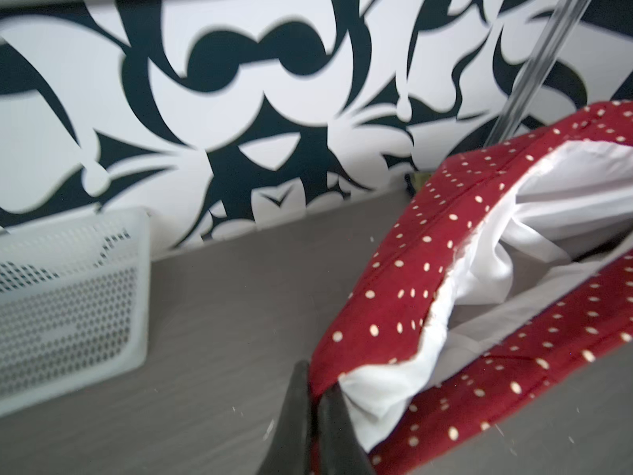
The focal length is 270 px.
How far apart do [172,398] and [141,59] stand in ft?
1.448

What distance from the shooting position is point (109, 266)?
0.503 m

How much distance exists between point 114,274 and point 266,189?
1.082ft

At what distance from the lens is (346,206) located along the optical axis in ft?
2.042

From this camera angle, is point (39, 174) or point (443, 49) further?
point (443, 49)

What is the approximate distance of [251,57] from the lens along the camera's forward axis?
0.384m

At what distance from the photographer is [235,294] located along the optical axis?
48.7cm

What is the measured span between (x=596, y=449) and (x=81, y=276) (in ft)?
2.757

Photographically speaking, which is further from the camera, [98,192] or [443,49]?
[443,49]

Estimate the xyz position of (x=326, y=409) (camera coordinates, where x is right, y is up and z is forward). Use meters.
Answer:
(0.003, -0.042, 0.072)

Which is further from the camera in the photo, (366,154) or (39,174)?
(366,154)

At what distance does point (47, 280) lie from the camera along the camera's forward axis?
473mm

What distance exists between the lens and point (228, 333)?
0.446 meters

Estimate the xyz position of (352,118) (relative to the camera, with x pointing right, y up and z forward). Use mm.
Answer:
(71, 222, 521)

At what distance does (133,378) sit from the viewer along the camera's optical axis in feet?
1.324

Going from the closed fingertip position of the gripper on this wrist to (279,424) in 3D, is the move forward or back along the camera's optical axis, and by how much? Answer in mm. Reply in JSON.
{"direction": "back", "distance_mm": 28}

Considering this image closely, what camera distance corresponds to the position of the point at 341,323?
98 mm

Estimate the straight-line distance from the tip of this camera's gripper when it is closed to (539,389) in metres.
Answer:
0.093

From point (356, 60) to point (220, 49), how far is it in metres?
0.223

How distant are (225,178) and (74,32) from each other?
26.4 cm

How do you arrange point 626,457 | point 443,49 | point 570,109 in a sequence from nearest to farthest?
point 626,457, point 443,49, point 570,109

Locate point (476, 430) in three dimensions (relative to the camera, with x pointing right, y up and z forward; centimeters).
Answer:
(5.9, -6.6, 10.2)

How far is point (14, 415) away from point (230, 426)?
0.304 m

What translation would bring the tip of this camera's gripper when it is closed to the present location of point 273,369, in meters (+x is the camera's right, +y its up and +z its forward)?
(-0.064, -0.142, 0.320)

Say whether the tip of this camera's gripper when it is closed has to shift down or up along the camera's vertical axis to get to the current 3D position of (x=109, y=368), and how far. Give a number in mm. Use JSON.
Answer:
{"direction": "down", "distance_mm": 97}

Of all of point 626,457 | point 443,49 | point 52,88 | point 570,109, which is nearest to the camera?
point 52,88

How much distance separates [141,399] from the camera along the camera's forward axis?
0.388m
